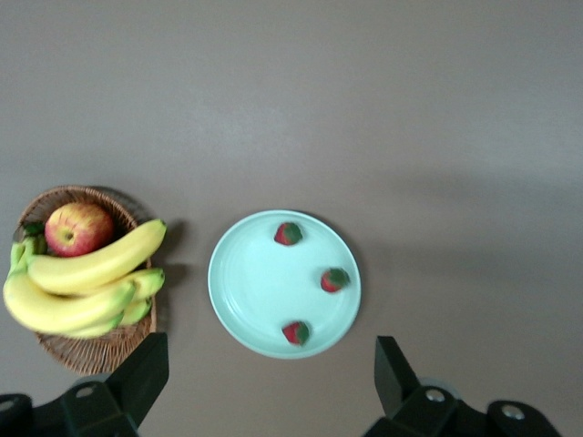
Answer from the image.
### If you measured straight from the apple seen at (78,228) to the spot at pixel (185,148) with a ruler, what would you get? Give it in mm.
164 millimeters

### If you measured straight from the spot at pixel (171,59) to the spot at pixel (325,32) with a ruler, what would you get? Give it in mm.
196 millimeters

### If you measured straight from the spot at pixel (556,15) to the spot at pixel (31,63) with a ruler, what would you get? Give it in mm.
643 millimeters

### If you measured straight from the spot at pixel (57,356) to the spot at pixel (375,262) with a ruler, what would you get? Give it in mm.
482 millimeters

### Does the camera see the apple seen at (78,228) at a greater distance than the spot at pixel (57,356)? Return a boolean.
False

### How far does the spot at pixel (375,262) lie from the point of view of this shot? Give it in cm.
45.5 centimeters

